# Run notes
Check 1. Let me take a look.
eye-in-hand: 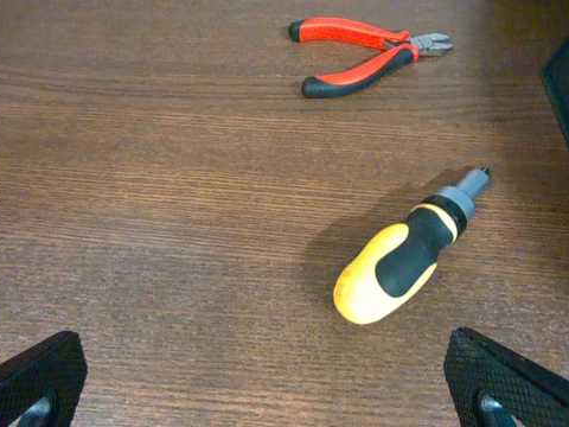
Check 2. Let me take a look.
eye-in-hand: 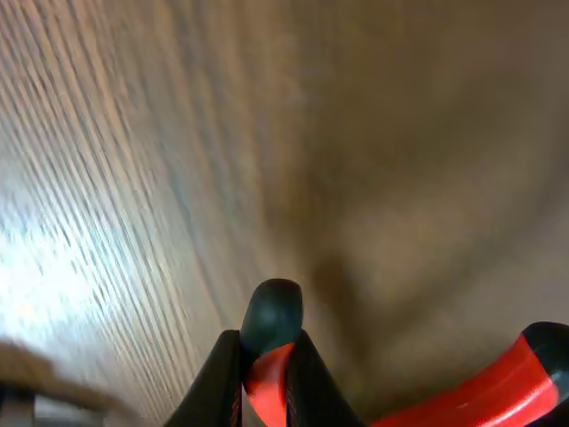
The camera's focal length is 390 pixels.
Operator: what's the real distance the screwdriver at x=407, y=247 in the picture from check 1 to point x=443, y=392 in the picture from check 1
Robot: 0.066 meters.
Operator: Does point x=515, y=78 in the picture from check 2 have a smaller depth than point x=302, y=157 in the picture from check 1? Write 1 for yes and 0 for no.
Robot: 1
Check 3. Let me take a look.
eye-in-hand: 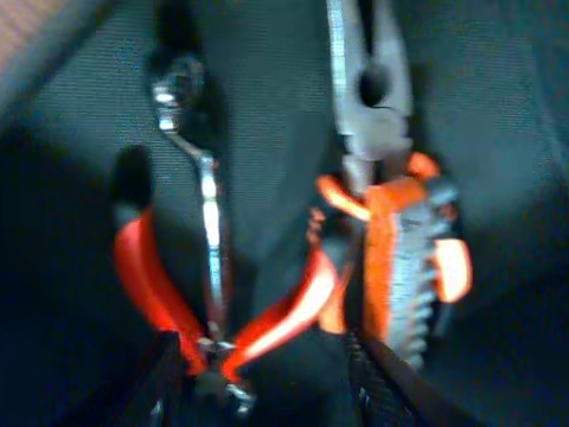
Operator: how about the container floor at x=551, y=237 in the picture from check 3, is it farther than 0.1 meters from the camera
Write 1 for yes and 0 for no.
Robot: 1
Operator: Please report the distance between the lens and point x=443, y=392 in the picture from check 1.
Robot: 0.171 meters.
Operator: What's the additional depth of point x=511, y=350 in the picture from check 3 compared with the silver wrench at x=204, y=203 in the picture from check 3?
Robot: 0.048 meters.
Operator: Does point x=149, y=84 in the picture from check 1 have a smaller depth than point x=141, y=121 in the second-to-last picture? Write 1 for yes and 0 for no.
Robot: 0
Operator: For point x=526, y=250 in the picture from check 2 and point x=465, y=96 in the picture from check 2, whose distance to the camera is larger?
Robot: Point x=526, y=250 in the picture from check 2.
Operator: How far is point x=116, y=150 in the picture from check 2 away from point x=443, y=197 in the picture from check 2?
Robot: 0.087 meters.
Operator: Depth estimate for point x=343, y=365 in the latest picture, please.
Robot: 0.195 meters.
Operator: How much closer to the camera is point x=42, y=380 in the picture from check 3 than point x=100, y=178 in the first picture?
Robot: 0.103 meters.
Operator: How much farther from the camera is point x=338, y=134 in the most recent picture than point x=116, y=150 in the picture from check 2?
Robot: 0.034 meters.
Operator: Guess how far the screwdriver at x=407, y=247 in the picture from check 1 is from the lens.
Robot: 0.171 meters.
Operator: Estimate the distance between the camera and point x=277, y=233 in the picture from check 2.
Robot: 0.108 meters.
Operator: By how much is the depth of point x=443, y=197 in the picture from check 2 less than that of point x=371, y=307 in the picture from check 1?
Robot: 0.051 meters.
